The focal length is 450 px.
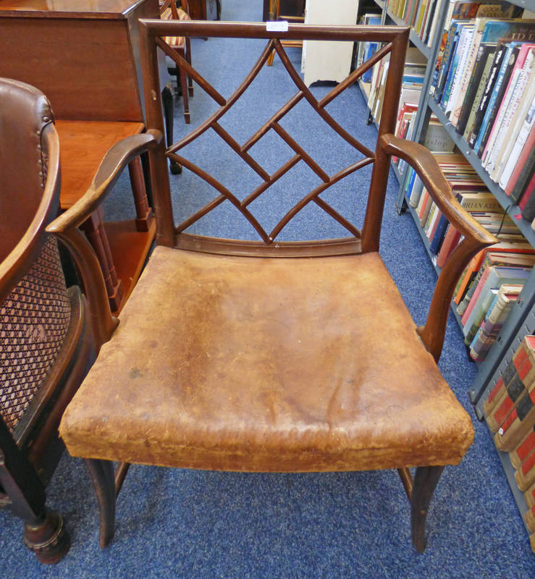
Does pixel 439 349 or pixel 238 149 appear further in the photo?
pixel 238 149

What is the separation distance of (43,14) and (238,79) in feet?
6.87

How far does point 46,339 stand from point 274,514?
0.62 m

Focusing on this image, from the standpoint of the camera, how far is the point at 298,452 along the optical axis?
67cm

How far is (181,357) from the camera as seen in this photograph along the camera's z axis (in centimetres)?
77

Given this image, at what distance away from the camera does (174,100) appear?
3002 mm

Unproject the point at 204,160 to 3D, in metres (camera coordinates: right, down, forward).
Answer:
(-0.32, -0.66, 2.33)

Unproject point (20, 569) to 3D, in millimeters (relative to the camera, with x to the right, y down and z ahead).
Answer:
(-496, 562, 911)

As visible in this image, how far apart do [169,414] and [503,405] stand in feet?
2.71

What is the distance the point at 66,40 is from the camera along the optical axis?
1.32m

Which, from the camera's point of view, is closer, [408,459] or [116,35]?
[408,459]

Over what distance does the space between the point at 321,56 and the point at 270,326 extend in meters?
2.83

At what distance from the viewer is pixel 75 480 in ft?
3.46

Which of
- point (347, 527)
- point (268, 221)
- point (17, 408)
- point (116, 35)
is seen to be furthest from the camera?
point (268, 221)

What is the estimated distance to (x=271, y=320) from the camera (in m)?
0.86

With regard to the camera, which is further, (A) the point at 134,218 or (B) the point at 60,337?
(A) the point at 134,218

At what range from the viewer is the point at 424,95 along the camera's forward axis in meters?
1.70

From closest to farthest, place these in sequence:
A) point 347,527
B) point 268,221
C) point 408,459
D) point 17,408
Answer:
point 408,459 → point 17,408 → point 347,527 → point 268,221

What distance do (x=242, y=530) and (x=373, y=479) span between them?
0.33 m

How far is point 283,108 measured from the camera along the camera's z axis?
0.92 metres

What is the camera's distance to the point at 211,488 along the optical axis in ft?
3.47

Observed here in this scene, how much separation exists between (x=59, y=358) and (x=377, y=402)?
68cm

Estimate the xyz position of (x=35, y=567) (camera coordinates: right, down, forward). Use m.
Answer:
(-0.47, 0.56, 0.92)
